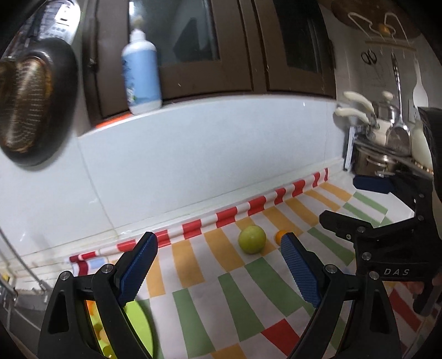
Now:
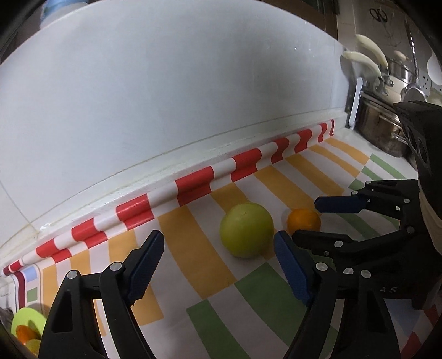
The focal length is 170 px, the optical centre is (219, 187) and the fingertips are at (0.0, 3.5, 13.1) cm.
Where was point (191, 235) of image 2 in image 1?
[222, 242]
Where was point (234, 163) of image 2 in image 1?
[249, 205]
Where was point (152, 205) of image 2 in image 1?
[202, 226]
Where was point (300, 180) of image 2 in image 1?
[291, 215]
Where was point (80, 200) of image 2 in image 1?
[158, 219]
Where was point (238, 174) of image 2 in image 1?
[252, 211]
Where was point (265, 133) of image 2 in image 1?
[270, 185]
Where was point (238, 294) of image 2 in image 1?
[245, 271]
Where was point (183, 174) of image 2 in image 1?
[221, 210]
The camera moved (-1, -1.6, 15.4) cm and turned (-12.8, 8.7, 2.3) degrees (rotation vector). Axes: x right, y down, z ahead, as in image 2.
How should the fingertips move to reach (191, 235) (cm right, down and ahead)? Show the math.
Match in image 1: (222, 242)
Lens distortion: small
With the camera's turn undone = (222, 242) rotated by (12.8, -8.7, -2.3) degrees = (198, 203)
Parallax in y = 203 − 235 = -32 px
Pixels from centre = 203 − 187 = 16 px
Depth = (focal length × move down − pixels from centre × move ahead) ÷ parallax = (170 × (-1.6) − 16 × 15.4) ÷ (-32) = (-272 − 246.4) ÷ (-32) = -518.4 ÷ (-32) = 16.2 cm
Right of the camera = (x − centre x) × depth ÷ focal length = (191 − 219) × 16.2 ÷ 170 = -2.7 cm
Down from the camera = (y − centre y) × depth ÷ focal length = (235 − 187) × 16.2 ÷ 170 = 4.6 cm
Offset = (right, down, depth) − fingertips = (-2.7, 4.6, 16.2) − (0.0, 3.5, 13.1) = (-2.7, 1.1, 3.1) cm
Is that point where the fingertips would close? no
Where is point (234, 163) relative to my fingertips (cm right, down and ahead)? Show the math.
Match in image 1: (249, 205)
Lens distortion: small
With the camera's turn undone = (249, 205) rotated by (12.8, -8.7, -2.3) degrees = (223, 166)
Parallax in x = 223 − 234 = -11 px
Pixels from centre = 223 − 219 = 4 px
Depth = (focal length × move right − pixels from centre × move ahead) ÷ parallax = (170 × (-1) − 4 × 15.4) ÷ (-11) = (-170 − 61.6) ÷ (-11) = -231.6 ÷ (-11) = 21.1 cm
Right of the camera = (x − centre x) × depth ÷ focal length = (234 − 219) × 21.1 ÷ 170 = 1.9 cm
Down from the camera = (y − centre y) × depth ÷ focal length = (163 − 187) × 21.1 ÷ 170 = -3.0 cm
Offset = (right, down, depth) − fingertips = (1.9, -3.0, 21.1) − (0.0, 3.5, 13.1) = (1.9, -6.5, 8.0) cm
Is that point where the fingertips would close? no
